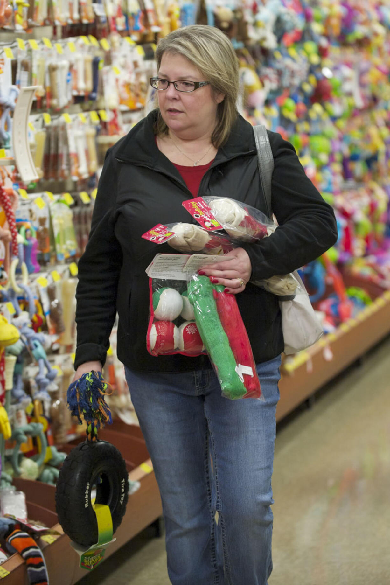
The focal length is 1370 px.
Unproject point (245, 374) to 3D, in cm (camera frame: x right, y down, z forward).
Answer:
(11, 18, 296)

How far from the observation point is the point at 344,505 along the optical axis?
552 centimetres

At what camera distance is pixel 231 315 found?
9.73 feet

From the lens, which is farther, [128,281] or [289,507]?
[289,507]

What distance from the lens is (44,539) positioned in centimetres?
394

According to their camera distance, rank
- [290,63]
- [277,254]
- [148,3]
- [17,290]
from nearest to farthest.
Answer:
[277,254], [17,290], [148,3], [290,63]

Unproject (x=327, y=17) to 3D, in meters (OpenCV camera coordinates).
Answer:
(0.78, -1.62, 8.10)

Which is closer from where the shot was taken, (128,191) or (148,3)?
(128,191)

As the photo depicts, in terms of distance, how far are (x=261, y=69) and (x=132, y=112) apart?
63.1 inches

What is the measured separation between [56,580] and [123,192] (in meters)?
1.38

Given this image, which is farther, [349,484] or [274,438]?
[349,484]

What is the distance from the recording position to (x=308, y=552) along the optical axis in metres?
4.88

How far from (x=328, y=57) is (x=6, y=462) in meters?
4.46

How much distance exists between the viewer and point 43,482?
14.9 feet

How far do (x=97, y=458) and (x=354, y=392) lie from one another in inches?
188

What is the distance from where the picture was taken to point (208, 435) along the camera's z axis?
338cm

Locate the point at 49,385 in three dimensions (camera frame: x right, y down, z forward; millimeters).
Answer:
(-504, 320, 4743)

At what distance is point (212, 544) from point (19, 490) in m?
1.24

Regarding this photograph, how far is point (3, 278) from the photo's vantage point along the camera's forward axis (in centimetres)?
426

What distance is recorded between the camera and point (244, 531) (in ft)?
10.2

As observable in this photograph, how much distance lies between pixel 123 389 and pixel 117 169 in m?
2.38

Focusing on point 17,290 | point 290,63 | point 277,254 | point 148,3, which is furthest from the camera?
point 290,63

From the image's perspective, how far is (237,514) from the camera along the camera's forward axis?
3.10 m
